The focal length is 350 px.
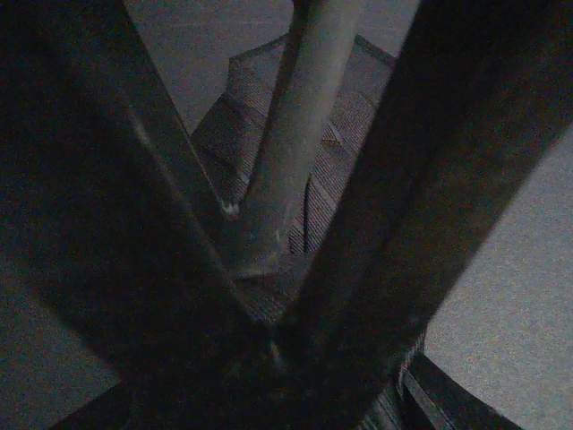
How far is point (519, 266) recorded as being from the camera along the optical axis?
10.9 centimetres

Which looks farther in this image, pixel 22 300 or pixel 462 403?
pixel 22 300

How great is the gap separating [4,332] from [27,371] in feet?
0.05

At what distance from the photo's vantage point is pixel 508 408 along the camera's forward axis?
0.09m

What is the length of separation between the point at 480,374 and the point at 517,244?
0.145 feet

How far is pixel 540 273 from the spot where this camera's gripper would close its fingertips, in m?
0.08

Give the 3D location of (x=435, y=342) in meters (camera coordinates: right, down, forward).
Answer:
(0.042, 0.035, 0.099)

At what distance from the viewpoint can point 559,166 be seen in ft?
0.41

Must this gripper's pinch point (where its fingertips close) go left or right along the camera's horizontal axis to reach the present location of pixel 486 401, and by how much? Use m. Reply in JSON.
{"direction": "right", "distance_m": 0.052}

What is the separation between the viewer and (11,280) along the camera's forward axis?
110 millimetres

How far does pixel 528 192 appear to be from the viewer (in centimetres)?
12.1

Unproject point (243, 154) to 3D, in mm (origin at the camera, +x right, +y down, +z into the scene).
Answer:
(-16, -23, 129)

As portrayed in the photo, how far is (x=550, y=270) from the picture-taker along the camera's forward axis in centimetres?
10.8

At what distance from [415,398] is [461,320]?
0.167ft

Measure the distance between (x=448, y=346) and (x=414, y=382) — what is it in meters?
0.04

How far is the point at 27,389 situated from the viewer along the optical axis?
9.5 centimetres

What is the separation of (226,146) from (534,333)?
0.378 feet

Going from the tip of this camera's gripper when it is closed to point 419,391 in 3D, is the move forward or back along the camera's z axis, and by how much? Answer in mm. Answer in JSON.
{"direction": "back", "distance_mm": 36}

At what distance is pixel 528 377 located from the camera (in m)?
0.09

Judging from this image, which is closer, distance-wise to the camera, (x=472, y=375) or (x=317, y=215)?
(x=472, y=375)

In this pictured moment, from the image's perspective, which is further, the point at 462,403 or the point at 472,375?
the point at 472,375

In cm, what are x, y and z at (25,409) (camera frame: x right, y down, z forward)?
(-7.0, 5.1, 9.3)

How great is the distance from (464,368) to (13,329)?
0.13 meters

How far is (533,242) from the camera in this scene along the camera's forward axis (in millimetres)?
113

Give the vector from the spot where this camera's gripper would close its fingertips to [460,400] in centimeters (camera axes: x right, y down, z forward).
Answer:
(2.7, -0.4, -4.1)
